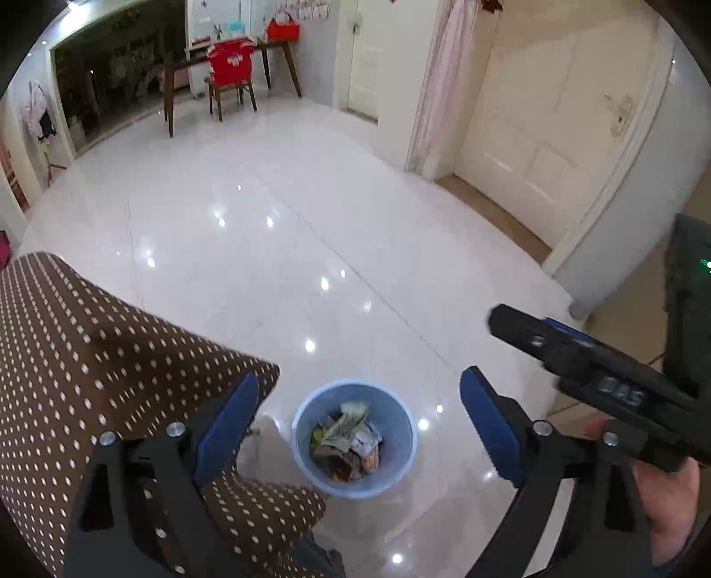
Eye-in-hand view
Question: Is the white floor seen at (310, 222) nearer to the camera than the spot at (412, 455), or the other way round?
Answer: The spot at (412, 455).

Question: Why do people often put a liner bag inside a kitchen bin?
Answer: It keeps the bin clean and makes the rubbish easier to carry out.

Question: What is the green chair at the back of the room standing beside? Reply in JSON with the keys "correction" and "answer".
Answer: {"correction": "The chair is red, not green.", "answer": "a table"}

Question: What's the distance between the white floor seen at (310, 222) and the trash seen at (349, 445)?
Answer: 92.0 centimetres.

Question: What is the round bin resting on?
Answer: The floor.

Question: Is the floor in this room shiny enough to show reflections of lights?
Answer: Yes, lights are reflected in the floor.

